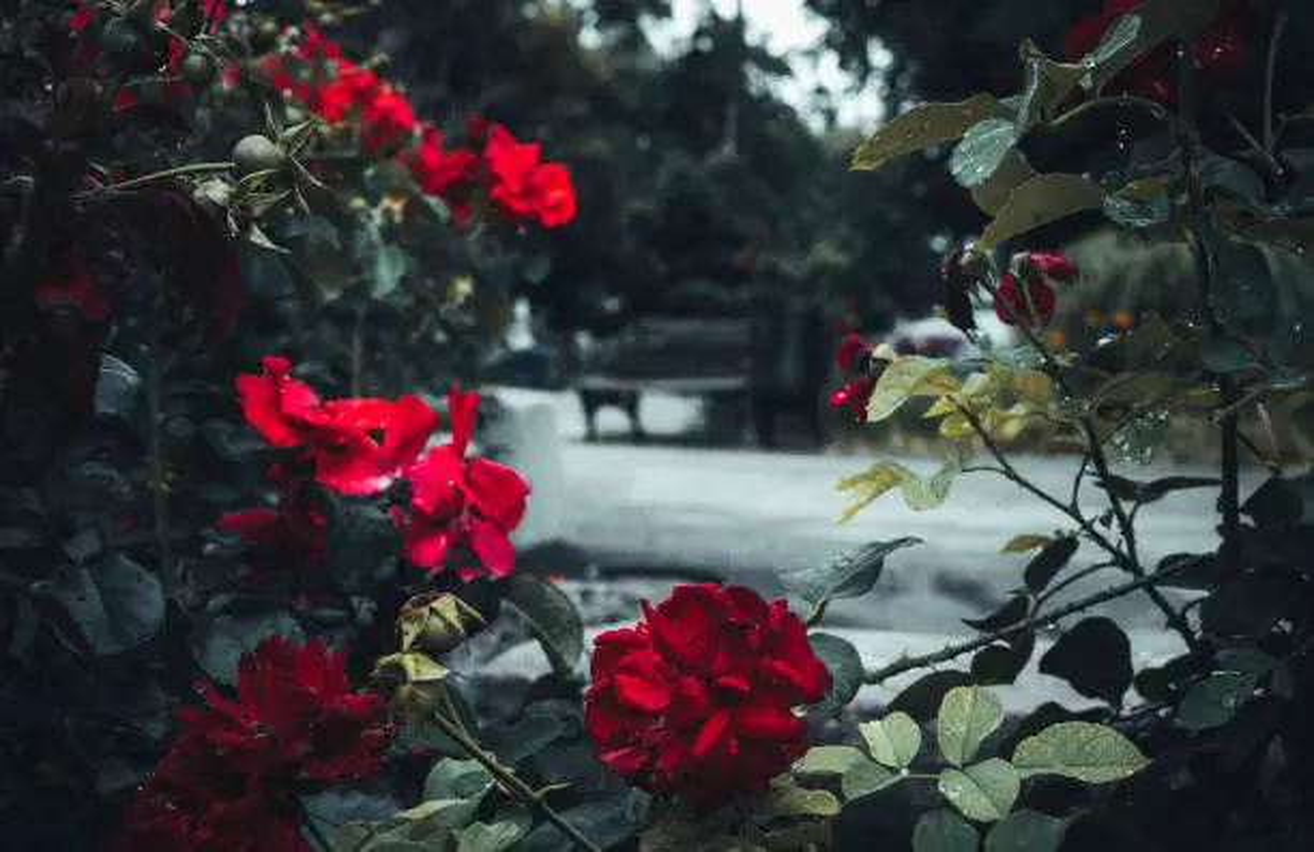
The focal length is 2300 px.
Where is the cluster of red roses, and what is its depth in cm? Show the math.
Position in the image: (421, 140)
Edges: (269, 56), (572, 217)
Size in pixels = √((572 − 269)² + (217 − 56)²) = 343 px
Real size ≈ 19.8 cm
Distance = focal length × real size ÷ size in pixels = 2300 × 19.8 ÷ 343 = 132.8 cm
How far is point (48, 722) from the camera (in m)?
1.01
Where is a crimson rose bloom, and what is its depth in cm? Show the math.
Position in the image: (705, 694)
Edges: (597, 741), (810, 649)
Size in pixels = √((810 − 597)² + (741 − 649)²) = 232 px
Real size ≈ 8.3 cm
Distance = focal length × real size ÷ size in pixels = 2300 × 8.3 ÷ 232 = 82.3 cm
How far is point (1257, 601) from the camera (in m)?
0.90
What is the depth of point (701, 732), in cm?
81.7
